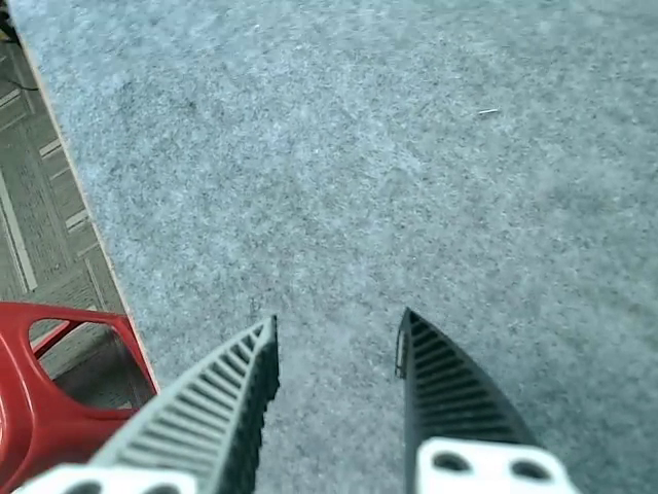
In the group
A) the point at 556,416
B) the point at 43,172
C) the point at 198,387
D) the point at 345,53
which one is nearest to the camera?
the point at 198,387

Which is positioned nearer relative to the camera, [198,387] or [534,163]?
[198,387]

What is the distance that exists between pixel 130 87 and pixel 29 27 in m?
0.103

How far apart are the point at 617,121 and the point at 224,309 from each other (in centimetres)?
19.6

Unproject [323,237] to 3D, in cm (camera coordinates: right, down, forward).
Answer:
(-0.2, -0.5, 21.8)

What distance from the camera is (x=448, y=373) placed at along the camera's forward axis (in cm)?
10.2

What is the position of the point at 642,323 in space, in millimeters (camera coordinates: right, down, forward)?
(122, 29, 180)

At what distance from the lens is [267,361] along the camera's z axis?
0.374ft

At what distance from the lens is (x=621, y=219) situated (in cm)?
19.3

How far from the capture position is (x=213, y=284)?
22.3 cm

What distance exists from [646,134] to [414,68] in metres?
0.108

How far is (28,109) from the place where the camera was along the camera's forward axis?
4.643 ft

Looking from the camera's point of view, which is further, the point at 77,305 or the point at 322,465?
the point at 77,305

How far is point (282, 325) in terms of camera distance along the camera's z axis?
21.1 centimetres

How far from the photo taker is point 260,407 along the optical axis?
4.18 inches

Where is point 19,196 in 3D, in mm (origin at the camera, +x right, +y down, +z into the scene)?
(-876, -148, 1322)

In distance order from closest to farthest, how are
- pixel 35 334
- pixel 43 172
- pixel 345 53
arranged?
pixel 345 53 → pixel 35 334 → pixel 43 172

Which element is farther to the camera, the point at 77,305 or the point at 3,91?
the point at 3,91

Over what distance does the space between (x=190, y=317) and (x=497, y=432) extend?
16.7cm

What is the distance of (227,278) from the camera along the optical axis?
0.731 feet

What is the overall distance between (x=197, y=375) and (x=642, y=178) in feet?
0.639

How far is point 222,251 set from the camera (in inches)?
8.95
